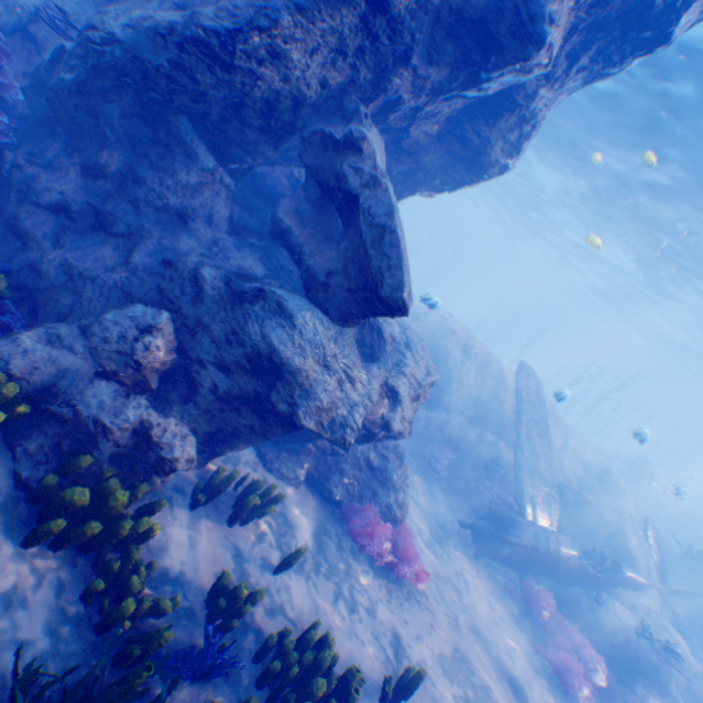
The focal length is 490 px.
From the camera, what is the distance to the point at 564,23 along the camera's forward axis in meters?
7.11

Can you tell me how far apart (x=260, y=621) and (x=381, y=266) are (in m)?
4.63

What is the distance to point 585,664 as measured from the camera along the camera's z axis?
11.7 metres

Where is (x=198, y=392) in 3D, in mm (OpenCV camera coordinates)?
(-1907, 520, 6119)

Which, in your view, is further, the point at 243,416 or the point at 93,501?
the point at 243,416

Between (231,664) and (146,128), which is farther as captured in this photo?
(146,128)

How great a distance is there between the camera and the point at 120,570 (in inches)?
196

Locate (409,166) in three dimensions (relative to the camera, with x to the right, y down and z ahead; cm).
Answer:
(119, -375, 994)

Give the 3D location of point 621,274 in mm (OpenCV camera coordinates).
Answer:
(19952, -5665, 35385)

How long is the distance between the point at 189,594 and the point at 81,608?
1.25 m

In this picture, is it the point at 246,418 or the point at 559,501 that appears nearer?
the point at 246,418

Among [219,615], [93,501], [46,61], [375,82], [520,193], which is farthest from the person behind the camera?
[520,193]

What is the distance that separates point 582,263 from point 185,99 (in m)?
41.9

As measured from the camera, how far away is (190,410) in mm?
6097

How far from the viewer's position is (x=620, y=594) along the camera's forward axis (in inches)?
584

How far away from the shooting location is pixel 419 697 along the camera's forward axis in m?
6.59

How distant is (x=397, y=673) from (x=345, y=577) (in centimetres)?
151

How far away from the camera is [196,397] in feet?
20.1

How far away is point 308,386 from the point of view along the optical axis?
623cm

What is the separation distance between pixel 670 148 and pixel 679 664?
639 inches

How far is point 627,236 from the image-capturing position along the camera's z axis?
90.3 feet

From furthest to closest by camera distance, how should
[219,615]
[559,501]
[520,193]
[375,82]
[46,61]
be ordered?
[520,193] > [559,501] > [46,61] > [375,82] > [219,615]

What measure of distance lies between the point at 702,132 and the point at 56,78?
17153 mm
